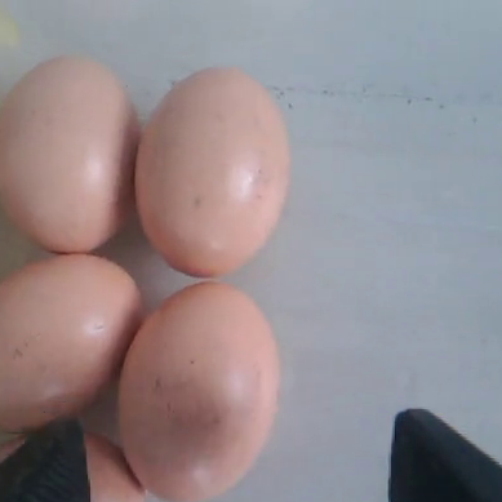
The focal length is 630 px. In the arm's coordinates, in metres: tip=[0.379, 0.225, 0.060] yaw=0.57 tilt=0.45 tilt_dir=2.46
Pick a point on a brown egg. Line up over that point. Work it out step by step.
Brown egg: at (200, 371)
Going straight down, the gripper lands at: (254, 431)
Gap right in the image ≈ -0.013 m
Gap up in the image ≈ 0.014 m
Image right, in the arm's axes = (cos(yaw), sin(yaw)) = (cos(0.57), sin(0.57)) = (0.842, 0.540)
Image up, in the arm's axes = (-sin(yaw), cos(yaw)) = (-0.540, 0.842)
Move = gap right · image right + gap up · image up = -0.013 · (0.842, 0.540) + 0.014 · (-0.540, 0.842) = (-0.019, 0.005) m
Target = tip + move = (0.379, 0.225) + (-0.019, 0.005) = (0.360, 0.230) m
Length of the move = √((-0.019)² + 0.005²) = 0.01965 m
Lined up before the move (within 0.02 m)? 0.01965 < 0.02, so yes
